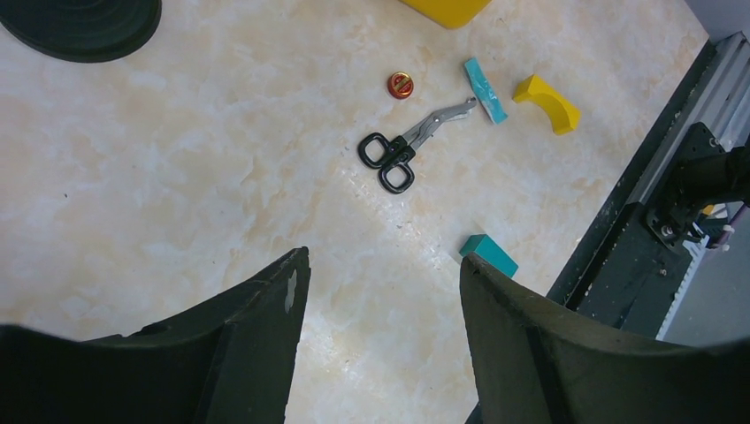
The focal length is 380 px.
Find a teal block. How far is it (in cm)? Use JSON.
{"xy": [480, 245], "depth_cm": 36.7}
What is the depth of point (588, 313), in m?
0.433
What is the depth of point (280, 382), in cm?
11.1
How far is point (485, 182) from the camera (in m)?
0.407
